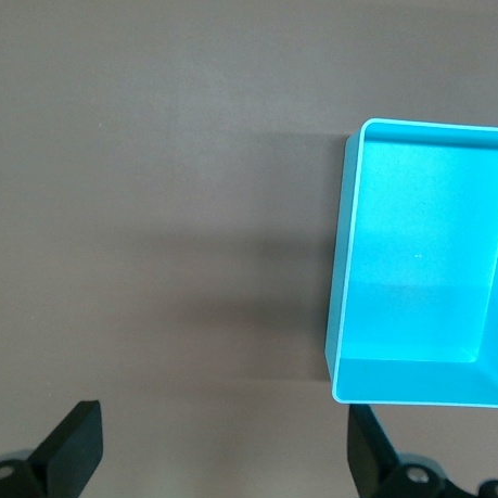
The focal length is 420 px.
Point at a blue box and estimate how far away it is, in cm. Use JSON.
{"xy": [455, 214], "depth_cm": 52.6}
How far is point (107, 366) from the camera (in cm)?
57.7
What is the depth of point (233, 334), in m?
0.569
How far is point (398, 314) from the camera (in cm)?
55.4
